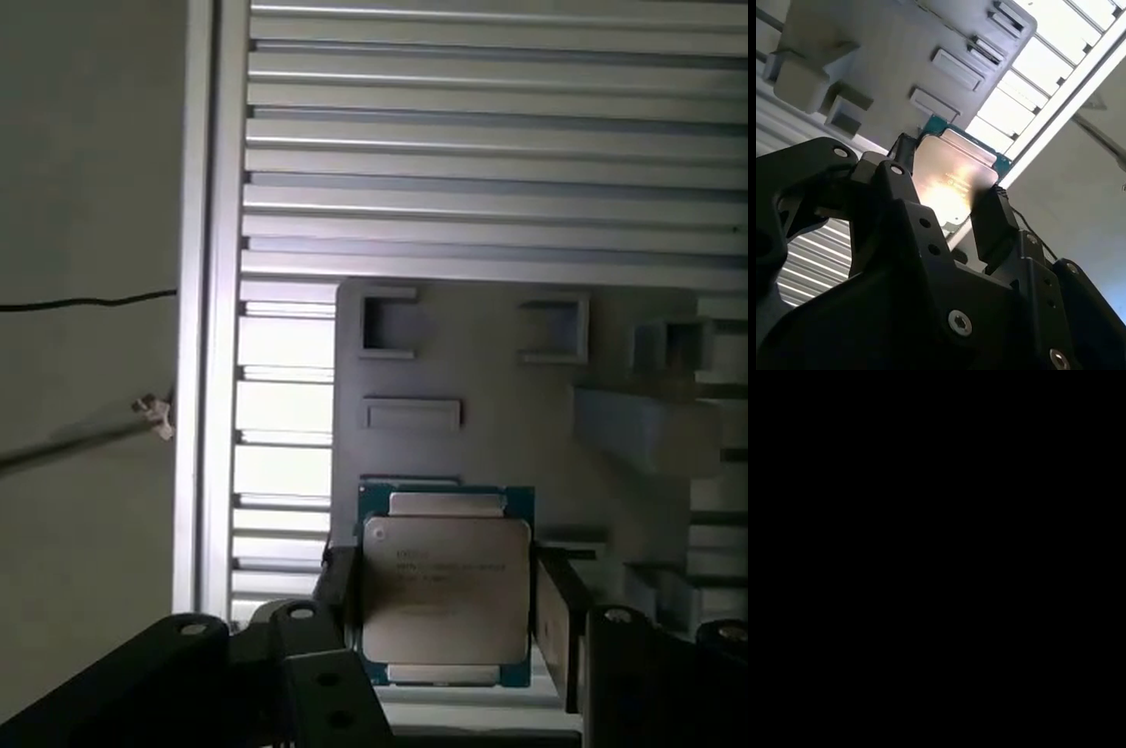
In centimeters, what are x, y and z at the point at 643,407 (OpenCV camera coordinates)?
(10.7, 1.3, 24.0)

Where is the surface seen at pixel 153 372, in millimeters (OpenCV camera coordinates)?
(-433, -1, 1227)

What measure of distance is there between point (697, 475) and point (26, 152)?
137.0 cm

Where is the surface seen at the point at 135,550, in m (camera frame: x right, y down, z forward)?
(-0.473, 0.353, 1.236)

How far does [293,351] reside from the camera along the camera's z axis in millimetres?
380

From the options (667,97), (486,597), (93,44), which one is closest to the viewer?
(486,597)

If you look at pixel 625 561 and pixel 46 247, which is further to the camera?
pixel 46 247

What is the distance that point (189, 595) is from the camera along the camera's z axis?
0.384 meters

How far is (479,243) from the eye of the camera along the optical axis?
1.222 feet

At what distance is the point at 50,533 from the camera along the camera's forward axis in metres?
1.246

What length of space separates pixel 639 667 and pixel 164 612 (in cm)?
130.4

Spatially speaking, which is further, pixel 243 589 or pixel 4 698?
pixel 4 698

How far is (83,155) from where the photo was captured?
122.6cm

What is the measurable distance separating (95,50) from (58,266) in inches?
16.73

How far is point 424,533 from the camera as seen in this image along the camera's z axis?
15.5cm

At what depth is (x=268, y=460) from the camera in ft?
1.256

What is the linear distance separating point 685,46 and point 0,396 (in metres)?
1.306

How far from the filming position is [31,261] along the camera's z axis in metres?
1.236

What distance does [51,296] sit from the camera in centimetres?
123.6

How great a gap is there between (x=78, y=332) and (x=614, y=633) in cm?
129.7

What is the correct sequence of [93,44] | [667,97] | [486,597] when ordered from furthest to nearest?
[93,44]
[667,97]
[486,597]

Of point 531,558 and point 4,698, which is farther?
point 4,698

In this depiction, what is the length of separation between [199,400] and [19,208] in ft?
3.581
